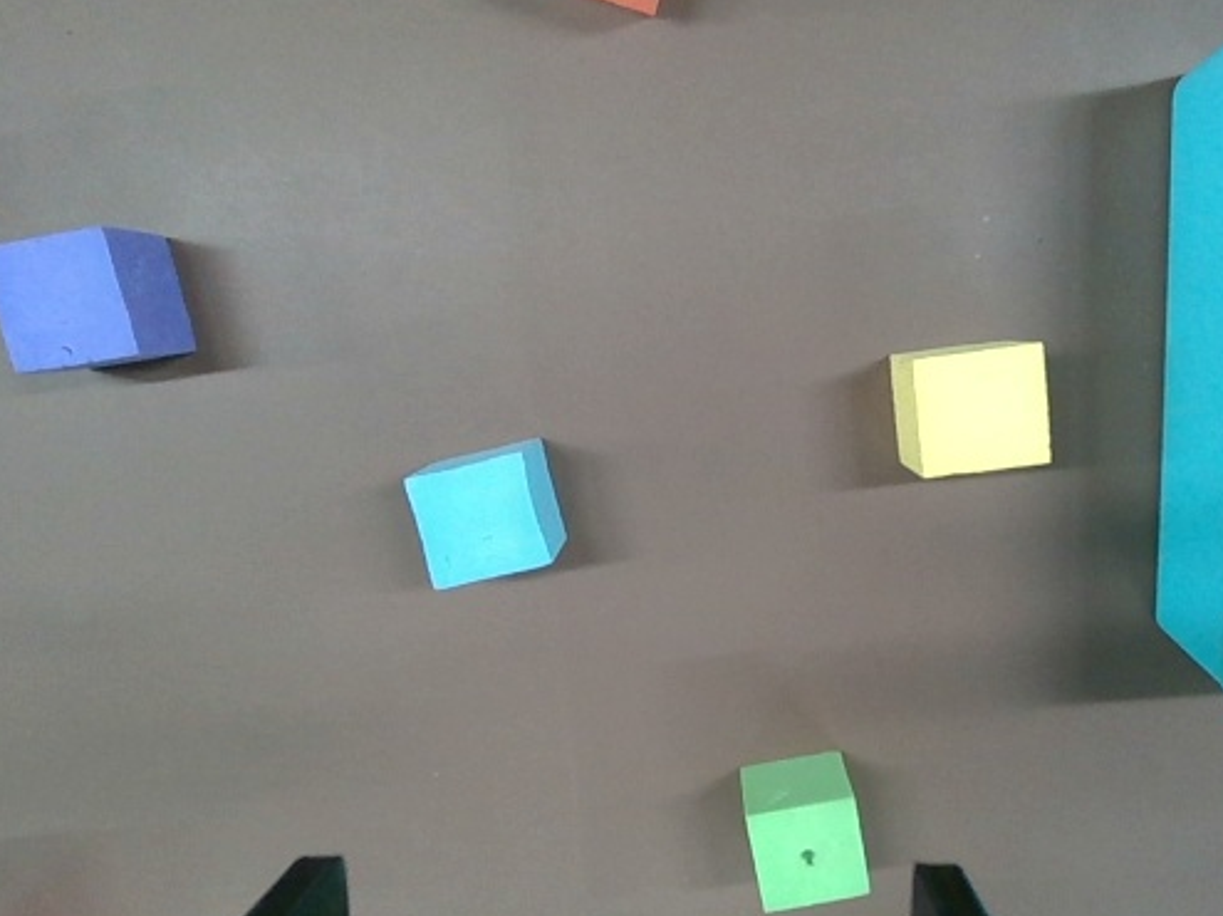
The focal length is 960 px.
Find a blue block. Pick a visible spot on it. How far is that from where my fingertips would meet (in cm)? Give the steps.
Where the fingertips would meet: pixel (639, 884), depth ≈ 16.4 cm
Blue block: pixel (488, 518), depth ≈ 48.1 cm
Ahead = object depth - fingertip depth = 48.1 - 16.4 = 31.7 cm
Right of the fingertips ≈ -9.6 cm
Down from the fingertips ≈ -6.9 cm
Straight-line distance = sqrt(ahead^2 + right^2 + down^2) = sqrt(31.7^2 + (-9.6)^2 + (-6.9)^2) = 33.8 cm
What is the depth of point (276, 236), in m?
0.51
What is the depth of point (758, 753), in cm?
57.4
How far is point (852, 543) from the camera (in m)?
0.55
